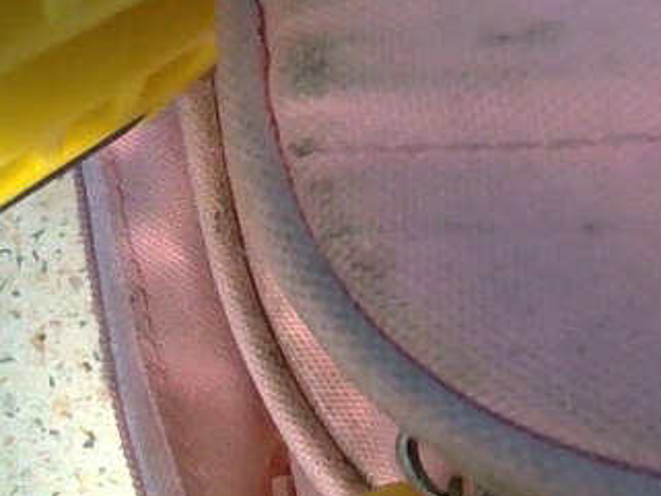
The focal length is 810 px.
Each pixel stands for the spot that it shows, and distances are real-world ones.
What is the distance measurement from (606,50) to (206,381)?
77mm

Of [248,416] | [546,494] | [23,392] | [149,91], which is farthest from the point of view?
[23,392]

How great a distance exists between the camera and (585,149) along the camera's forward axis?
0.225 feet

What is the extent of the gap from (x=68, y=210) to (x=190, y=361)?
0.085 meters

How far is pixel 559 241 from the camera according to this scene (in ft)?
0.224

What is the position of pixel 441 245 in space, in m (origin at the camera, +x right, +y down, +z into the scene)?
(0.010, 0.000, 0.070)

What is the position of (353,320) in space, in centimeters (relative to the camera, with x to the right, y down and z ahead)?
(0.2, 0.6, 6.9)

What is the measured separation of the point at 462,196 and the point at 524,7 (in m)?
0.018

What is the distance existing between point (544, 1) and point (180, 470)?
0.089m

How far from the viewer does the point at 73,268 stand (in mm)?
191

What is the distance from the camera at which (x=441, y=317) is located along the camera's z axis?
0.223 feet

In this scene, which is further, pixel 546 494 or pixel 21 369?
pixel 21 369

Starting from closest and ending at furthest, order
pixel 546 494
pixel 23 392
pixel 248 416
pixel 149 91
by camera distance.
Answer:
pixel 546 494 → pixel 149 91 → pixel 248 416 → pixel 23 392

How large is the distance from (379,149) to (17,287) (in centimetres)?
14.3

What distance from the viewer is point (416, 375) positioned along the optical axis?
0.066 meters

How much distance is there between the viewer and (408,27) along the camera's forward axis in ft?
0.235

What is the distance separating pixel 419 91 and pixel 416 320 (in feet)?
0.067

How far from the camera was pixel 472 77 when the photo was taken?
71mm

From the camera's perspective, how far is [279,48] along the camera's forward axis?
0.248 ft

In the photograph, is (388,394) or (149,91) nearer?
(388,394)

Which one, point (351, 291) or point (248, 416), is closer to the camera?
point (351, 291)

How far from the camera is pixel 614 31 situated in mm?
68

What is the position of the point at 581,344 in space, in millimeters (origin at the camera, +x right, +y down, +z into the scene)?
(21, 8, 65)
